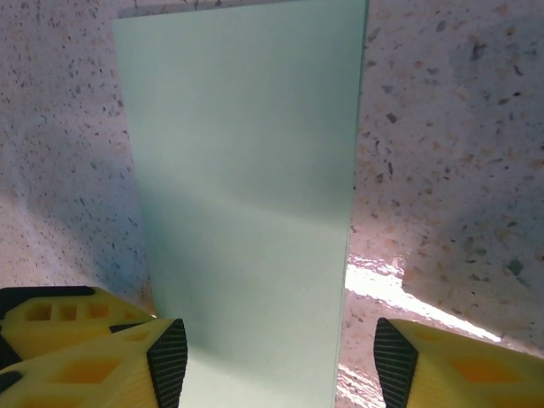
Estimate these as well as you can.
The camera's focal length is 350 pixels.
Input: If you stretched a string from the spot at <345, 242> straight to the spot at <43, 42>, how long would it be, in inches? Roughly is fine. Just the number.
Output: 6
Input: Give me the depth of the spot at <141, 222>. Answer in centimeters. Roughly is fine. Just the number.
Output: 16
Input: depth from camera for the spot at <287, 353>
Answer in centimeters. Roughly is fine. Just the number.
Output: 14
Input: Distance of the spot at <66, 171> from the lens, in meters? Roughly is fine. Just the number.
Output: 0.18
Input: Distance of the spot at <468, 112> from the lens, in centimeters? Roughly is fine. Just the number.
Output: 8
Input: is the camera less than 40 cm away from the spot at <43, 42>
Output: yes
